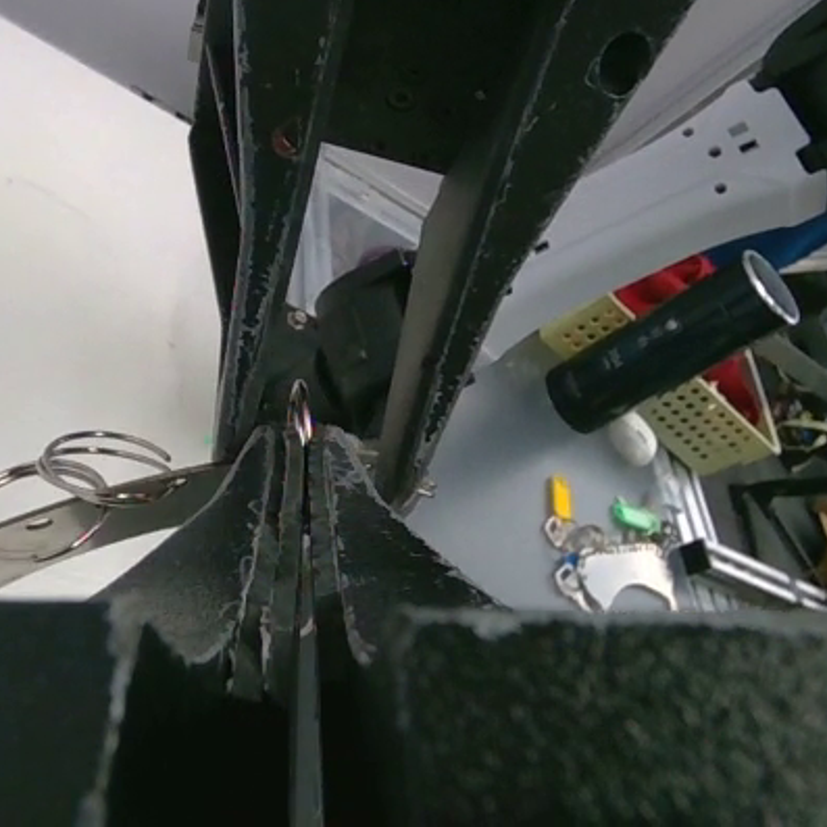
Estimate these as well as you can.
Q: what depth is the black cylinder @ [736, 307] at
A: roughly 72.7 centimetres
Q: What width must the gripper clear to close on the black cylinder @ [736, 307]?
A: roughly 6.5 centimetres
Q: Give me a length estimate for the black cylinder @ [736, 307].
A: roughly 21.5 centimetres
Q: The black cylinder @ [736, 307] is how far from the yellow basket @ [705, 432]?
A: roughly 22.4 centimetres
